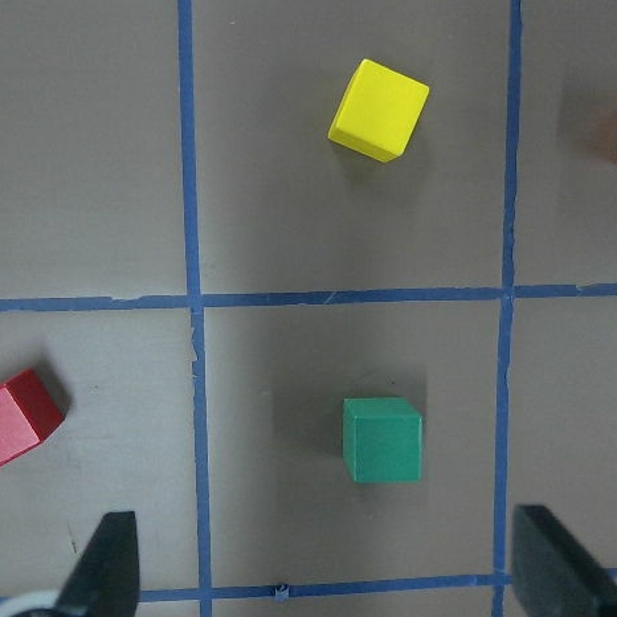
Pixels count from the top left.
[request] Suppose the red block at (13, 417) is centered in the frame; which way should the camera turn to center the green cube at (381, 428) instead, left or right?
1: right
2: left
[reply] 1
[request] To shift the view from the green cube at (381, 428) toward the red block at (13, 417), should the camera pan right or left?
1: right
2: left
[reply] 2
